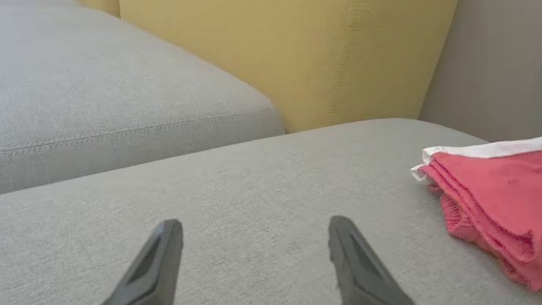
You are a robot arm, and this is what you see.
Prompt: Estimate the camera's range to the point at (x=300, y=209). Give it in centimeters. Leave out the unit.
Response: 30.3

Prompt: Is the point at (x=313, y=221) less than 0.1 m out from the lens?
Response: no

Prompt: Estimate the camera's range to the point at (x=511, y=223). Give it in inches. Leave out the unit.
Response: 10.1

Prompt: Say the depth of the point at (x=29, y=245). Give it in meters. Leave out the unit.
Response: 0.234

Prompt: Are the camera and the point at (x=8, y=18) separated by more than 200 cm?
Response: no

